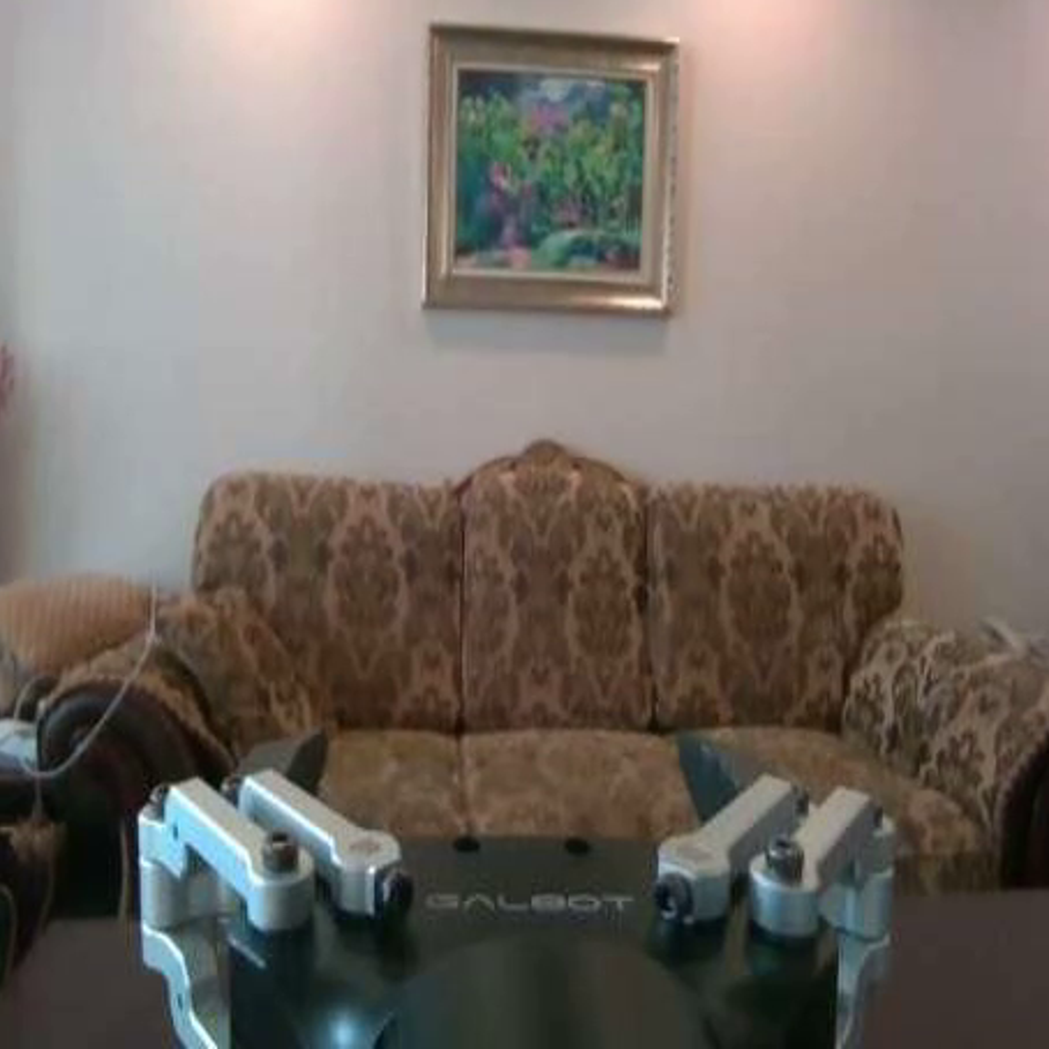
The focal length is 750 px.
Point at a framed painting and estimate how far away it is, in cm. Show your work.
Pixel: (551, 165)
Edges: (428, 167), (675, 171)
Size in the image = √((675 - 428)² + (171 - 167)²) = 247 px
True size ≈ 77.5 cm
Depth = focal length × true size / size in the image = 750 × 77.5 / 247 = 235.3 cm
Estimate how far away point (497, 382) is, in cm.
236.9
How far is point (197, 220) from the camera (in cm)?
231.2
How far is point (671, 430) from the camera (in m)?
2.398
